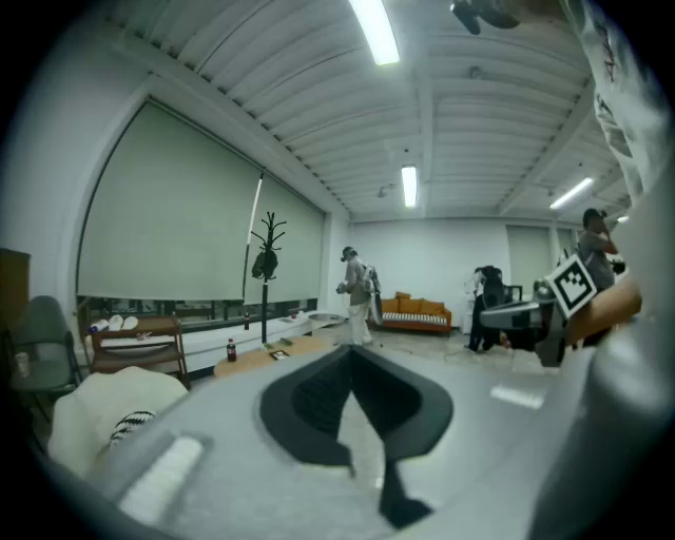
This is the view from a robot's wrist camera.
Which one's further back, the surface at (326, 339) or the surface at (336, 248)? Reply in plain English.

The surface at (336, 248) is more distant.

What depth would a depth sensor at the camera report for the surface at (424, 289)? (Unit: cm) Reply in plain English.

Estimated at 348 cm.

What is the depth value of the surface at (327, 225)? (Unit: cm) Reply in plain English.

It's 345 cm away.

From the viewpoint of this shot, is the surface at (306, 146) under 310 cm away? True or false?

true

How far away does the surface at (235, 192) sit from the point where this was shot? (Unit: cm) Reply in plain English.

Roughly 160 cm from the viewpoint.

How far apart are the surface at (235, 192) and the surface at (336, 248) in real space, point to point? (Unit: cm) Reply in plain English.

~238 cm

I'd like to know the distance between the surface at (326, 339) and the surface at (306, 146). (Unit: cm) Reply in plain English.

~282 cm

